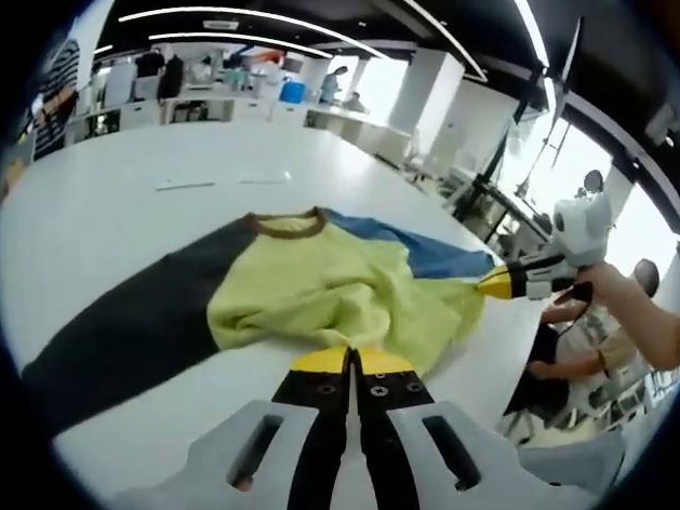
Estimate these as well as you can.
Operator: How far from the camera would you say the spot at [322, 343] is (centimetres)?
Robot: I'd estimate 21.6 centimetres.
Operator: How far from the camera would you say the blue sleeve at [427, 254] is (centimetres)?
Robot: I'd estimate 41.0 centimetres.
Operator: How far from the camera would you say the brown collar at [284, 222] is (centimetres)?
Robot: I'd estimate 34.9 centimetres.
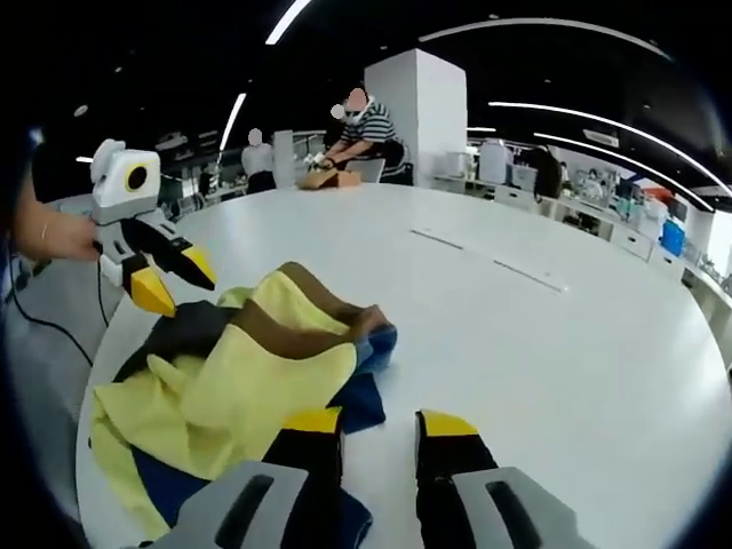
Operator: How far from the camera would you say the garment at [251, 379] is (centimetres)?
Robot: I'd estimate 10.3 centimetres.
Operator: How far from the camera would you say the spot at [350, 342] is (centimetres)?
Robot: I'd estimate 13.3 centimetres.
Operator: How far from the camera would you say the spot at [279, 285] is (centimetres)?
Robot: I'd estimate 14.3 centimetres.
